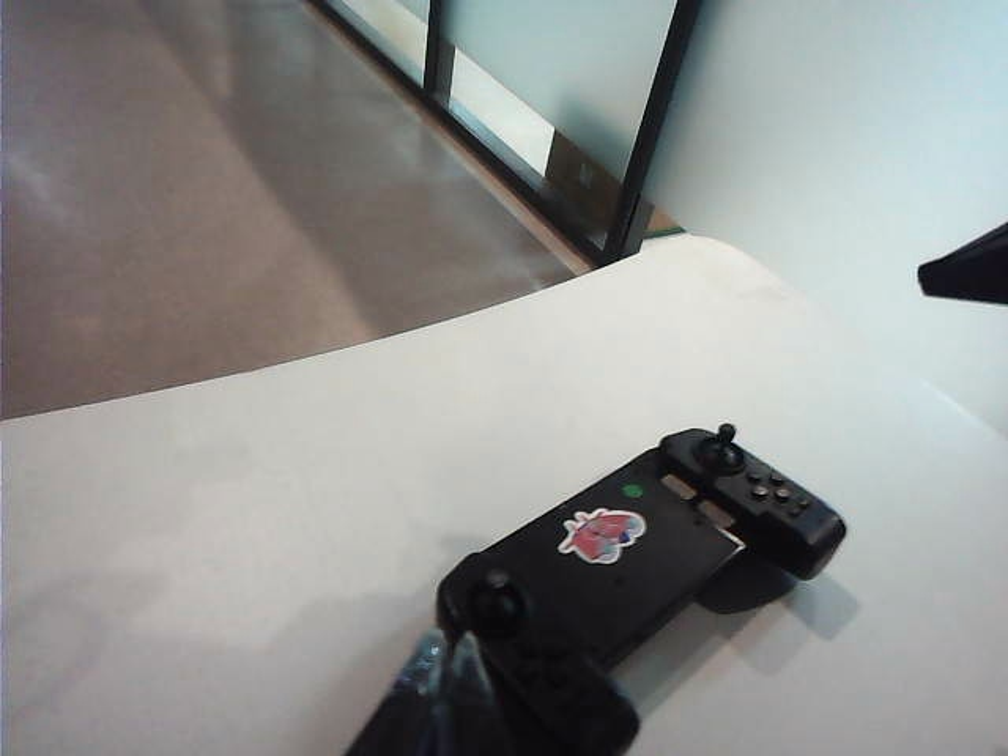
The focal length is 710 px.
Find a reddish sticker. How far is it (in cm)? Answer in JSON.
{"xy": [600, 534], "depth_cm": 36.1}
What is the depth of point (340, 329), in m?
1.66
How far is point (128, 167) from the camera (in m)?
2.00
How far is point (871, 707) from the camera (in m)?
0.35
